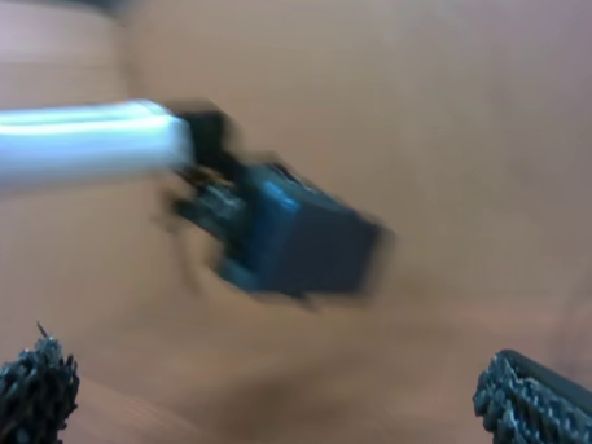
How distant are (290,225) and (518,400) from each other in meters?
0.214

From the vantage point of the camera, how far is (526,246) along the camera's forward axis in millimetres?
585

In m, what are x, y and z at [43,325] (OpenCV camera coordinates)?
(-0.551, 0.226, 0.901)

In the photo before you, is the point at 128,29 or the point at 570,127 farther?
the point at 128,29

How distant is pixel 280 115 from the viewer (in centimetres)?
79.3

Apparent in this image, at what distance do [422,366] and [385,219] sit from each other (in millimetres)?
252

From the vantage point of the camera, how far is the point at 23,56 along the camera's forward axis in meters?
0.822

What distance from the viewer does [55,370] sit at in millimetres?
85

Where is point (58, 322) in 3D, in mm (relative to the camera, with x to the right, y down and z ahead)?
(-529, 225, 924)

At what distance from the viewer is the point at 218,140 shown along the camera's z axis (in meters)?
0.423

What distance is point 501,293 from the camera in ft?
2.046

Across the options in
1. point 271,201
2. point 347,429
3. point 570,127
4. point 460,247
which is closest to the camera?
point 271,201

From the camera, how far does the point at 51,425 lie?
8.4 centimetres

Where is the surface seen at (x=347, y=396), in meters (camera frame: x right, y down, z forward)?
(0.066, 0.222, 0.538)

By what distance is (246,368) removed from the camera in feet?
2.267

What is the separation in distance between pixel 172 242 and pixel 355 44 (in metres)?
0.740

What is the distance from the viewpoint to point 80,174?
358 millimetres

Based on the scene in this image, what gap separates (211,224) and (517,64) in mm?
433

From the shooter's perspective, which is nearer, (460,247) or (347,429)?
(347,429)

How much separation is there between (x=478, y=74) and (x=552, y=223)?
8.68 inches

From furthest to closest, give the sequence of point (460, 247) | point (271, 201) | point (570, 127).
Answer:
point (460, 247)
point (570, 127)
point (271, 201)

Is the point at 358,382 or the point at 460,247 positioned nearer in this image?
the point at 358,382

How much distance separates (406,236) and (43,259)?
77.4cm
